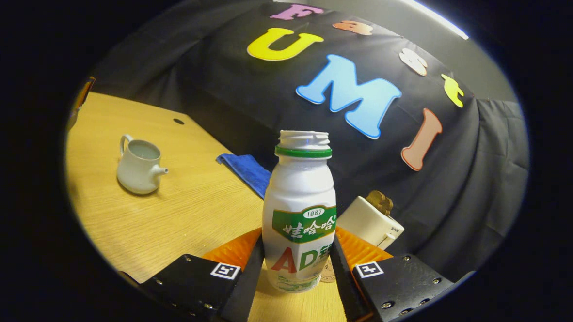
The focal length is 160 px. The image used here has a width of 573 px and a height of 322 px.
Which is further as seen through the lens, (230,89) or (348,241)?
(230,89)

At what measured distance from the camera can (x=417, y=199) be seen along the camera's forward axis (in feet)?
1.529

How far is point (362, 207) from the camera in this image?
0.374m

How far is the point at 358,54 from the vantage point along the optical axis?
0.457m

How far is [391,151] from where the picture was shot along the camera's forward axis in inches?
18.71

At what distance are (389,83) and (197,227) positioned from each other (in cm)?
77.0

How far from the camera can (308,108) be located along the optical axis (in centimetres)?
50.3

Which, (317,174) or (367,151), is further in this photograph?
(367,151)

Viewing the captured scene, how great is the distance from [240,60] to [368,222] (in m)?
0.802

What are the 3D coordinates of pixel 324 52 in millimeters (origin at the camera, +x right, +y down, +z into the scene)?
(144, -510, 474)

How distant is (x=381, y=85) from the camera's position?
45.2 centimetres

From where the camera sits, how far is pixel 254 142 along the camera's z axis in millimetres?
562

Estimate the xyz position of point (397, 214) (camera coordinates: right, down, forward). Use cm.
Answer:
(45.8, 25.4, 49.1)

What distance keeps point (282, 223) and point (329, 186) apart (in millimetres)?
40

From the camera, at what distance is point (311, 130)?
509 millimetres

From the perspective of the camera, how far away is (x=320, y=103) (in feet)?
1.616

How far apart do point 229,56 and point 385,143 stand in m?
0.777

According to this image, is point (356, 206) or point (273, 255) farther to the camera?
point (356, 206)

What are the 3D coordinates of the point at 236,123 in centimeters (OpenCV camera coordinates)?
(-19.4, -16.5, 56.4)

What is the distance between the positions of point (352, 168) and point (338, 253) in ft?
1.515
